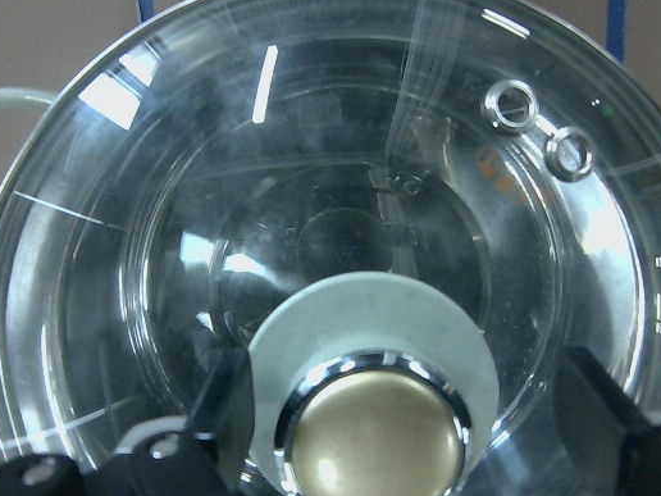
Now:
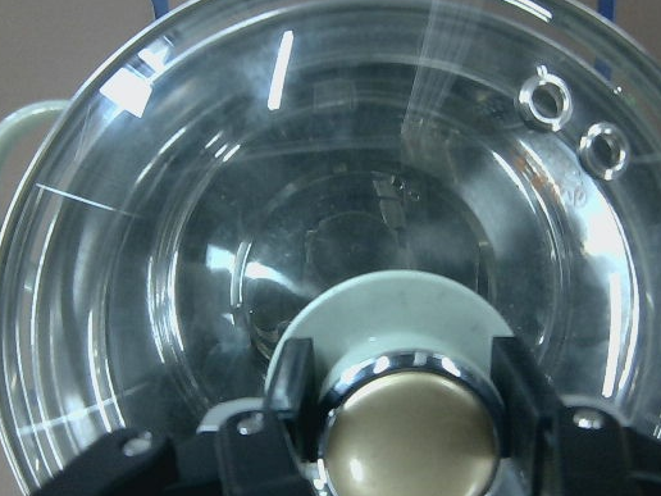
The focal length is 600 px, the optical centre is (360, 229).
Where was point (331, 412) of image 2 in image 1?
moved
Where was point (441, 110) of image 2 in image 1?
[440, 100]
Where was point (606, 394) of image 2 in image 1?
hidden
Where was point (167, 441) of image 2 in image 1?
on the gripper
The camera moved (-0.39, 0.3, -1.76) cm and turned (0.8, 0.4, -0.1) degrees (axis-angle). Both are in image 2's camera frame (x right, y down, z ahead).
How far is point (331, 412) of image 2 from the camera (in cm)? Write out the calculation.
In image 1: it moved, so can't triangulate
Estimated depth ≈ 12.8 cm
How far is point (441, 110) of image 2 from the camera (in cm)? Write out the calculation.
In image 1: (440, 100)
Lens distortion: small
Without the rotation = (440, 100) rotated by (-0.8, -0.4, 0.1) degrees = (436, 109)
Disparity in x = 436 - 441 = -5 px, too small to triangulate
Estimated depth ≈ 19.8 cm
